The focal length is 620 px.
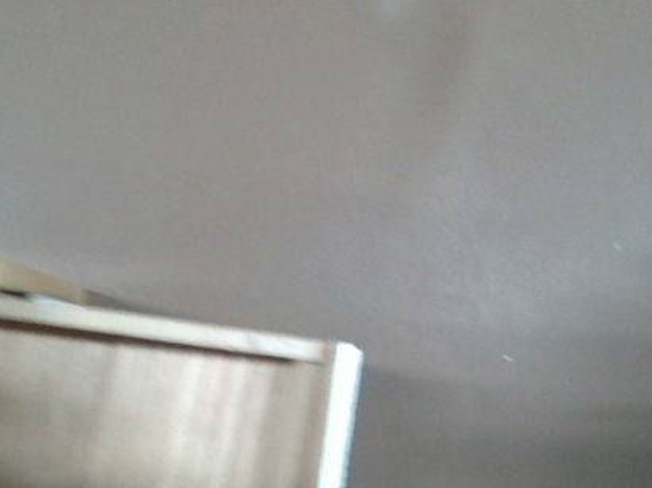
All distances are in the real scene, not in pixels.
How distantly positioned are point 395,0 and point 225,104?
0.536 ft

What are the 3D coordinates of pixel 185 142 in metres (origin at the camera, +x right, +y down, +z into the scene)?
(-0.105, -0.075, 0.464)

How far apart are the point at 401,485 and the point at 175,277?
0.754 feet

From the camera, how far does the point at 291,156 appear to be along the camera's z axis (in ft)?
1.566

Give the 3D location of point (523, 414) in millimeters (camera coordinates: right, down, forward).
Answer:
(156, 134, 478)

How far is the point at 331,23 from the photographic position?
501mm

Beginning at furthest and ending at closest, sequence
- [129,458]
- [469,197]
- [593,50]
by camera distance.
[593,50] → [469,197] → [129,458]

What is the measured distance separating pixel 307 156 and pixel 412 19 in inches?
5.67

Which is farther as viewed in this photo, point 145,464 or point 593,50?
point 593,50

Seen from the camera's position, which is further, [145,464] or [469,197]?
[469,197]

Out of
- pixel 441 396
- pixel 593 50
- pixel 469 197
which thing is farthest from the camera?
pixel 593 50

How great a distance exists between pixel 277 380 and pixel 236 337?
0.027m

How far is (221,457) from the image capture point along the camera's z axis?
26.1 cm

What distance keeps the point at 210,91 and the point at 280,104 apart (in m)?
0.053

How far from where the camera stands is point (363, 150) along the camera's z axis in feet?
1.603

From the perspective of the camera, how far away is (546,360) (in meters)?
0.488

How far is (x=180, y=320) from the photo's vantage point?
17.43 inches

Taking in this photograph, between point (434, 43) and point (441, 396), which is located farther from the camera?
point (434, 43)

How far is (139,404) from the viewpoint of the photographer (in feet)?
0.841

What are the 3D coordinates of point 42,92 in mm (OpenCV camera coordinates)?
(-205, -109, 451)

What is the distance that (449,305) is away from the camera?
18.94 inches

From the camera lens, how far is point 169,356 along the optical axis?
10.27 inches

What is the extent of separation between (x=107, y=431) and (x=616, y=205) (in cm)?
44.3
